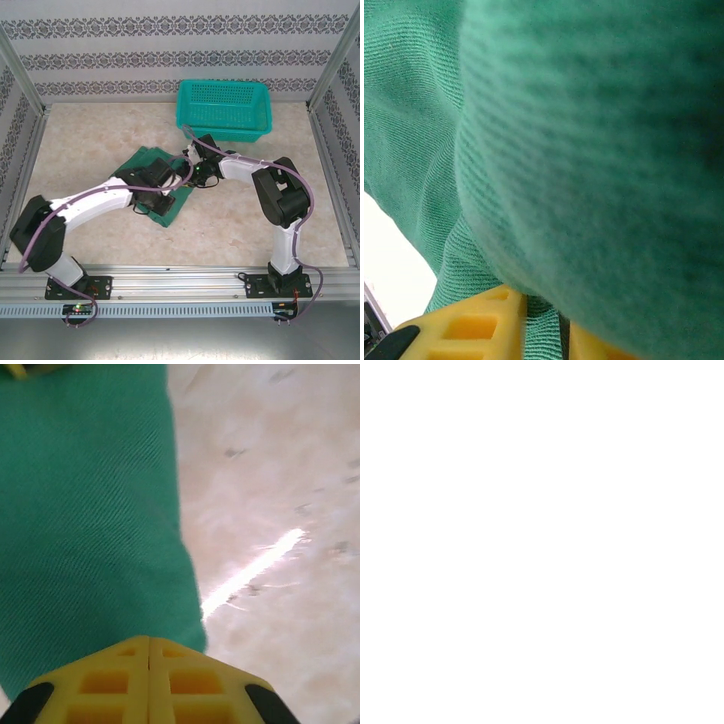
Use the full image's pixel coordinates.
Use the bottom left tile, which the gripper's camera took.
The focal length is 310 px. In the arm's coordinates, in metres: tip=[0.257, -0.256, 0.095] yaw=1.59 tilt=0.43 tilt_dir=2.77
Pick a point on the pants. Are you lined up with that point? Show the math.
Pants: at (60, 507)
Spot straight below the gripper: (141, 632)
Error right in the picture ≈ -0.029 m
Error up in the picture ≈ 0.046 m
Picture right, in the arm's axes = (cos(yaw), sin(yaw)) = (cos(1.59), sin(1.59)) = (-0.019, 1.000)
Picture up, in the arm's axes = (-sin(yaw), cos(yaw)) = (-1.000, -0.019)
Move = error right × picture right + error up × picture up = -0.029 × (-0.019, 1.000) + 0.046 × (-1.000, -0.019) = (-0.045, -0.030) m
Goal = tip + move = (0.257, -0.256) + (-0.045, -0.030) = (0.212, -0.286) m
Length of the move = √((-0.045)² + (-0.030)²) = 0.054 m
Lined up (within 0.02 m)? 0.054 ≥ 0.02, so no
